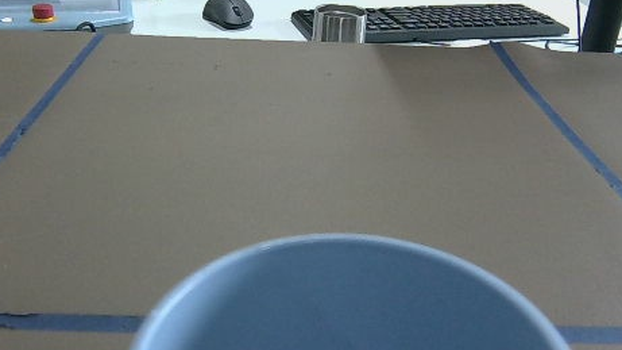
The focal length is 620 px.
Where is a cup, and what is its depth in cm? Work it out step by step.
Position in the image: (339, 23)
Opposite edges: (314, 22), (365, 24)
Apparent size = √((365 − 314)² + (24 − 22)²) = 51 px
Actual size ≈ 5.5 cm
Depth = focal length × actual size / apparent size = 620 × 5.5 / 51 = 66.9 cm
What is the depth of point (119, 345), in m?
0.263
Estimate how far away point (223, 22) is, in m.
1.002
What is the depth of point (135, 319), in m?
0.277
